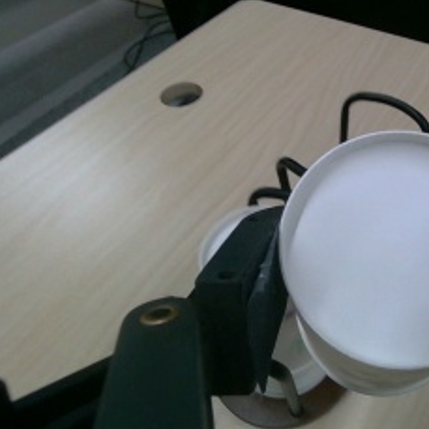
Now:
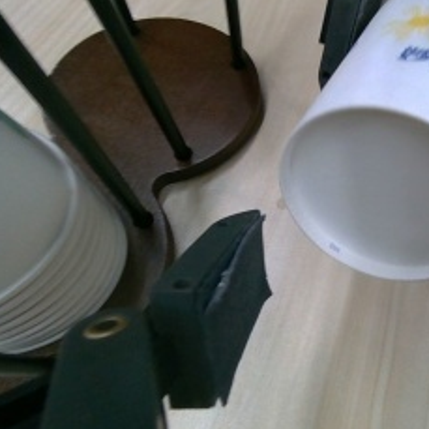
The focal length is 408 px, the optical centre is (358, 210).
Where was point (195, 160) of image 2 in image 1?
hidden
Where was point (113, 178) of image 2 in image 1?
hidden
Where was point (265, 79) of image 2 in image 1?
hidden
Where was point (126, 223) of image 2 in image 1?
hidden
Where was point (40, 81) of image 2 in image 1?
moved
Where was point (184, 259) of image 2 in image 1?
on the gripper
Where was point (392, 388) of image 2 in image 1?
out of view
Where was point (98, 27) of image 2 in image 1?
hidden
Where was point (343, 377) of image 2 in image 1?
out of view
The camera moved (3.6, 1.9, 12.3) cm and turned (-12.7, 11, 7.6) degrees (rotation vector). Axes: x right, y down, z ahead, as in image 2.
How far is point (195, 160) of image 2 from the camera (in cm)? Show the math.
In image 1: hidden, so can't triangulate
Depth ~ 19.8 cm
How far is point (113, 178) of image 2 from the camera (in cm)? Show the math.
In image 1: hidden, so can't triangulate
Depth ~ 14.7 cm
